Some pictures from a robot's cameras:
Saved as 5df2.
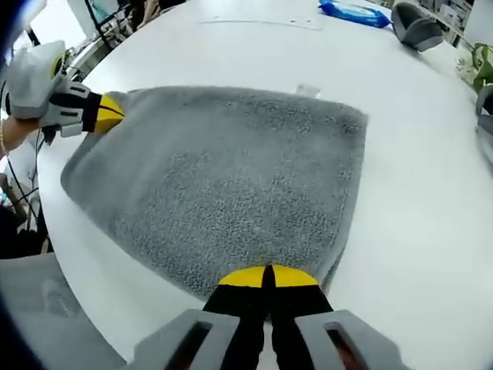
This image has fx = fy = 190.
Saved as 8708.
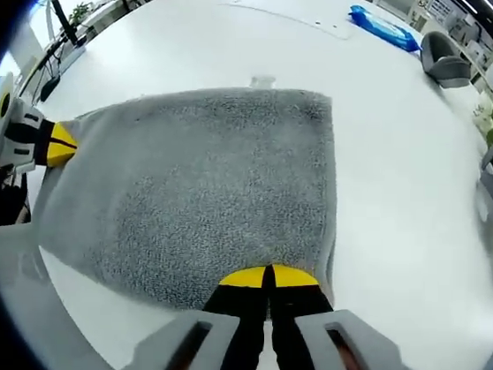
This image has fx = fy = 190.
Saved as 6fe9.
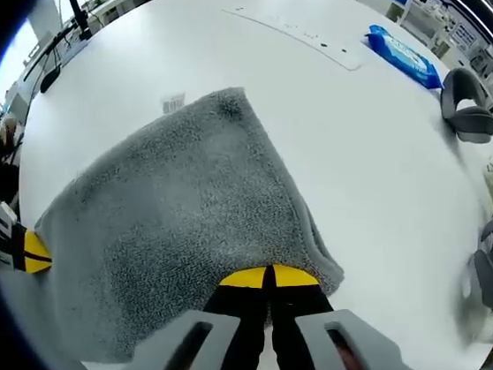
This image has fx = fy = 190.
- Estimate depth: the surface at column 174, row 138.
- 5.7 inches
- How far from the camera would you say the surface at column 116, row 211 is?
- 5.0 inches
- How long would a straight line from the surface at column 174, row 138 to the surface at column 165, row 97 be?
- 2.6 inches
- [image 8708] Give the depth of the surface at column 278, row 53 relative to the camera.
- 7.4 inches
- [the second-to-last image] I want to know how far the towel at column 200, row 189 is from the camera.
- 5.2 inches
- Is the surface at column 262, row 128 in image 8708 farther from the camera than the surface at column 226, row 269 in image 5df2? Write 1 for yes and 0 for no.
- 1
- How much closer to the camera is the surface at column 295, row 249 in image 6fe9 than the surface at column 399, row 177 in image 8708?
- 0.9 inches
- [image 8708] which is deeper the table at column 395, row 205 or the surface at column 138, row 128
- the surface at column 138, row 128
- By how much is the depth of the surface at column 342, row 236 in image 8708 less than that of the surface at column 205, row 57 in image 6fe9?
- 2.6 inches
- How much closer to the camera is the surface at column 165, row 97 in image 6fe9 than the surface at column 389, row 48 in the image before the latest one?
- 1.5 inches
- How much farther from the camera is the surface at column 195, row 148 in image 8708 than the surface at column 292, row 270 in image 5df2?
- 1.9 inches
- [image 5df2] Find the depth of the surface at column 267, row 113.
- 5.9 inches
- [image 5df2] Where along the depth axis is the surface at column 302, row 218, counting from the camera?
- 4.6 inches
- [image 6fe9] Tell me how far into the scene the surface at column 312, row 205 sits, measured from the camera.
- 5.3 inches
